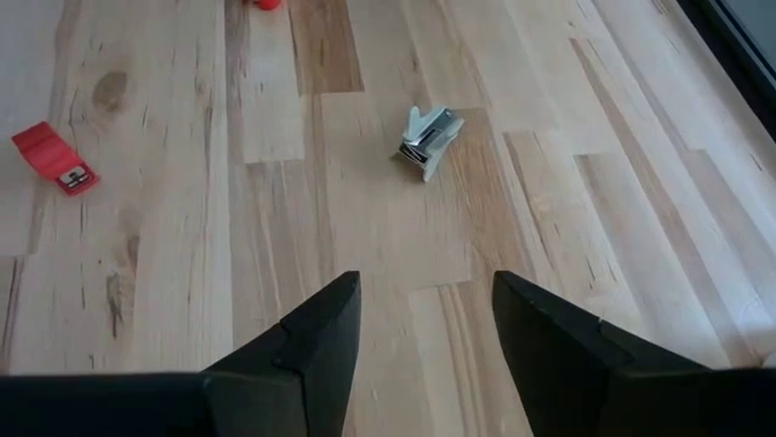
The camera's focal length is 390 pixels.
In its own camera frame, must the tool tip rise or drop to point straight at the pale remover at pixel <427, 140>?

That's a move up.

Looking down the gripper's axis, how far ahead of the tips is the pale remover at pixel <427, 140>? (Unit: centimetres) A rough figure will do.

Still 13 cm.

